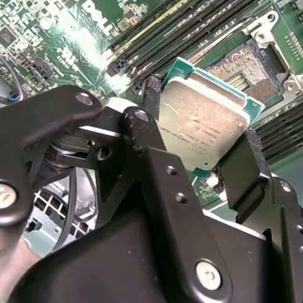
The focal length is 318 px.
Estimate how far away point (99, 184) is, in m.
0.11
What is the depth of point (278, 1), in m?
0.21
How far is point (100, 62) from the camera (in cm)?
23.8
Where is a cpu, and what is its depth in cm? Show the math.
Location: (205, 127)
Endpoints: (159, 98), (235, 142)
Apparent size = √((235 - 159)² + (142 - 98)²) = 88 px
Actual size ≈ 4.2 cm
Distance = focal length × actual size / apparent size = 318 × 4.2 / 88 = 15.2 cm
